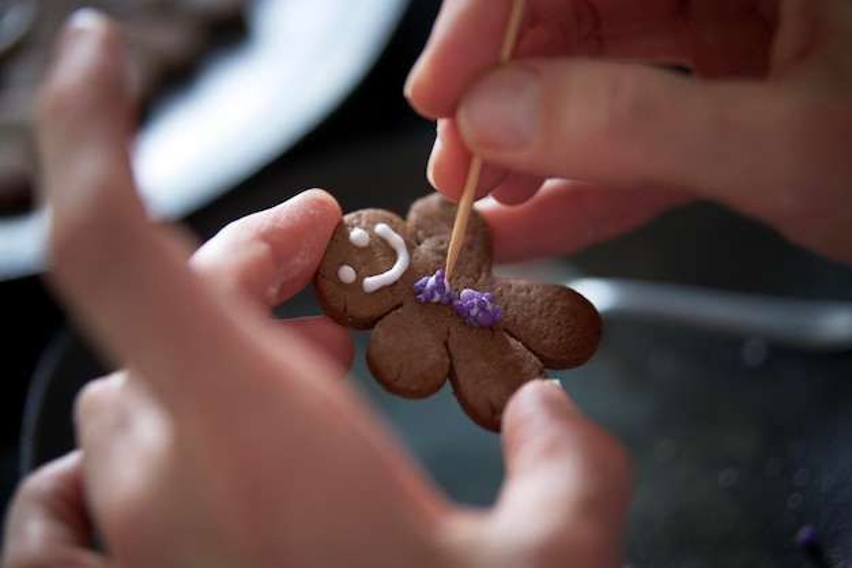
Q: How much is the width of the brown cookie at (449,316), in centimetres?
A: 3.3 centimetres
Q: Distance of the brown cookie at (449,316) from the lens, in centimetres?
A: 22.2 centimetres
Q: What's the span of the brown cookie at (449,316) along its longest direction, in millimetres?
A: 49 millimetres
